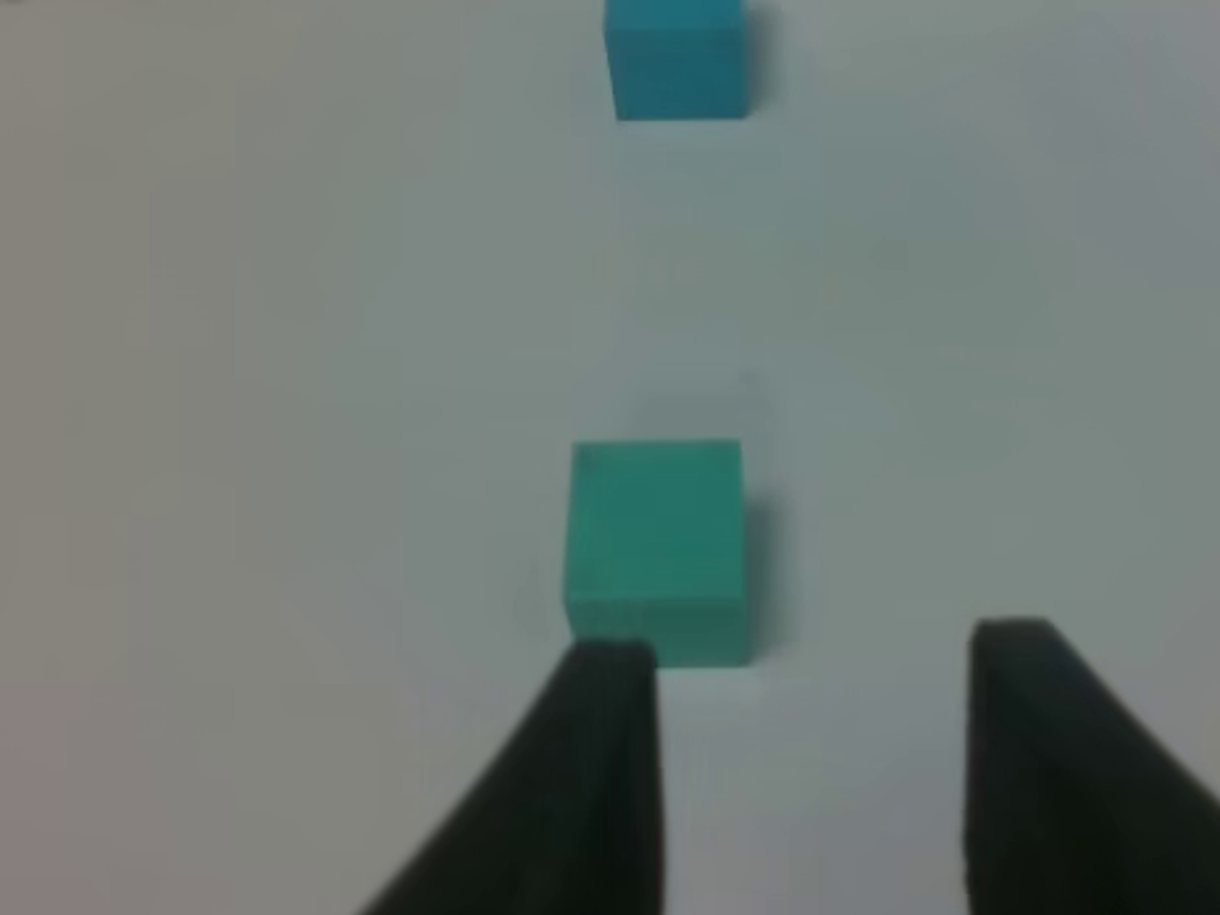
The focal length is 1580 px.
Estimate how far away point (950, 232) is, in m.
0.457
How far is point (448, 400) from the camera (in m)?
0.425
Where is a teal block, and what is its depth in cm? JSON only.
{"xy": [656, 550], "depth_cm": 35.3}
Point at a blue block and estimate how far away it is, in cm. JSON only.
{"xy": [679, 24], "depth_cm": 45.2}
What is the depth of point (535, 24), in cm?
51.5
